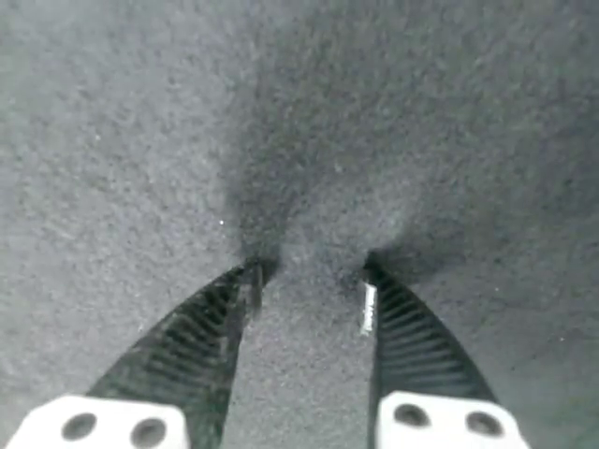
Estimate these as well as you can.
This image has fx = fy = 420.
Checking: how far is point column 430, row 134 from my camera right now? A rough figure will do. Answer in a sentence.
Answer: Measured from the camera, point column 430, row 134 is 13 centimetres away.
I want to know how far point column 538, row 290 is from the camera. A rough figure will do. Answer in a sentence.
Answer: Relative to the camera, point column 538, row 290 sits at a depth of 16 centimetres.
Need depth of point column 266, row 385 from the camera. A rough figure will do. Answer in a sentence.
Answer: From where the picture was taken, point column 266, row 385 is about 20 centimetres away.
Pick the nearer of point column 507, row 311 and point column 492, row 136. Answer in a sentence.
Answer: Looking at point column 507, row 311 and point column 492, row 136, the camera sits closer to point column 492, row 136.
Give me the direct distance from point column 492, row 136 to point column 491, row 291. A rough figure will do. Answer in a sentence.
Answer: The vector from point column 492, row 136 to point column 491, row 291 has a length of 6 centimetres.
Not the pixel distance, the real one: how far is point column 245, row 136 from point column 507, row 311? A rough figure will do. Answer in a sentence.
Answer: The direct distance between point column 245, row 136 and point column 507, row 311 works out to 12 centimetres.
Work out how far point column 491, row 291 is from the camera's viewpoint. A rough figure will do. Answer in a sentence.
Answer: Seen from the camera, point column 491, row 291 lies at a depth of 16 centimetres.
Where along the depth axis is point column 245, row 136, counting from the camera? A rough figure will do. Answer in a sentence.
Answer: Point column 245, row 136 appears at a camera distance of 13 centimetres.
